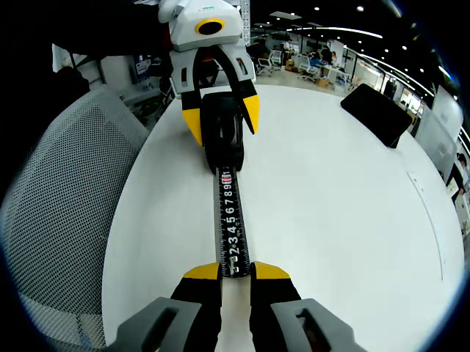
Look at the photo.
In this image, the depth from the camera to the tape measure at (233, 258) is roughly 116 mm.
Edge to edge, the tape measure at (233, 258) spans 23 mm.
